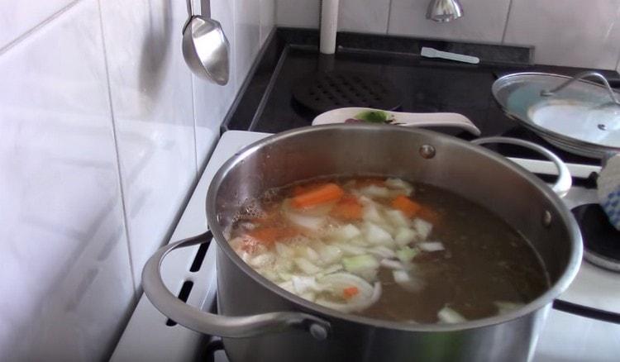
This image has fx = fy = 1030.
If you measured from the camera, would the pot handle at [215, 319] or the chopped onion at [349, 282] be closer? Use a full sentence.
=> Of the pot handle at [215, 319] and the chopped onion at [349, 282], the camera is closer to the pot handle.
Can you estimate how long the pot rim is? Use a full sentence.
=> The maximum extent of the pot rim is roughly 22.8 centimetres.
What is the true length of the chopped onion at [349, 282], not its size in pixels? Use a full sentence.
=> The estimated length of the chopped onion at [349, 282] is 4.3 centimetres.
